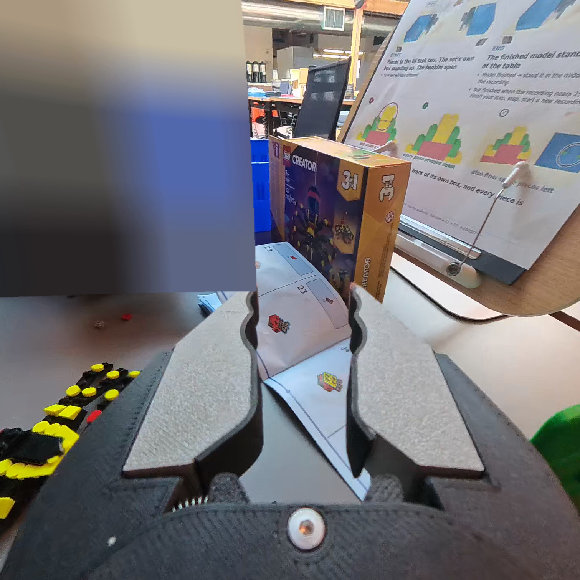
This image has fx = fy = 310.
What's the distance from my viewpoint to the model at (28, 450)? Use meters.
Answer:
Its depth is about 0.170 meters.
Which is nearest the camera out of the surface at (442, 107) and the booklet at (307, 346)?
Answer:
The booklet at (307, 346) is closer to the camera.
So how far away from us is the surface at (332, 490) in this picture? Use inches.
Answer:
Estimated at 6.6 inches.
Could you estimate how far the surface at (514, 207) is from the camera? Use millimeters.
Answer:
Depth: 239 millimeters.
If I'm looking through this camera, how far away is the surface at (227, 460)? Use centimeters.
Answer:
About 6.5 centimeters from the camera.
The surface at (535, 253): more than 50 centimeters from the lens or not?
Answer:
No
